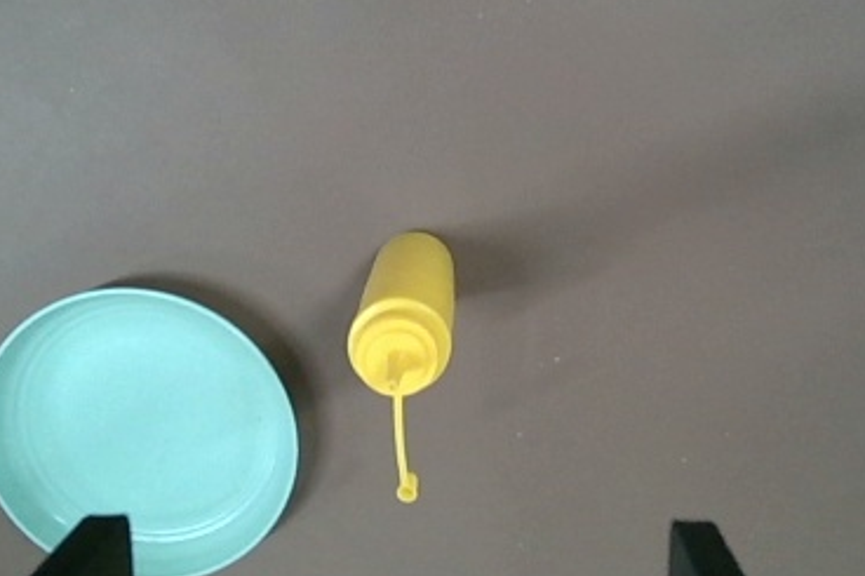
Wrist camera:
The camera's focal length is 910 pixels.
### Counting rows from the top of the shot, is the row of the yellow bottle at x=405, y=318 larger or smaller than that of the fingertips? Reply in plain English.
The row number is smaller for the yellow bottle at x=405, y=318.

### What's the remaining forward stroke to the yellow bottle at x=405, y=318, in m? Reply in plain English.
The fingertips would draw even with the yellow bottle at x=405, y=318 after a forward move of 0.244 meters.

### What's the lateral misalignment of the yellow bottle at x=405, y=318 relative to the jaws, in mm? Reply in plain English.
Taken left-right from the claw, the yellow bottle at x=405, y=318 is located 16 millimeters to the left.

